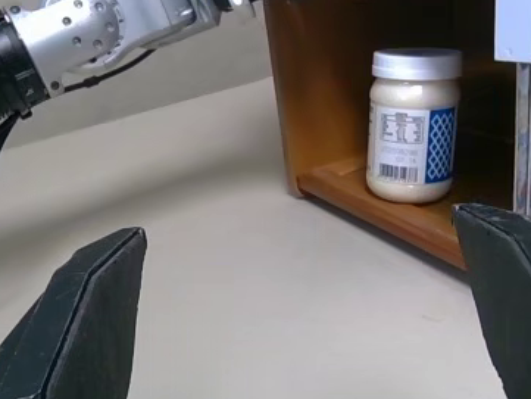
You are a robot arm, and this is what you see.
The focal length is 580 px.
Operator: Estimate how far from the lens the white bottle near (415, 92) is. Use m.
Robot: 0.354 m.
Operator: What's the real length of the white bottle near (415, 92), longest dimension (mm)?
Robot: 96 mm.
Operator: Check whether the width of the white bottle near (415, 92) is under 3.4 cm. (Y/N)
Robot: N.
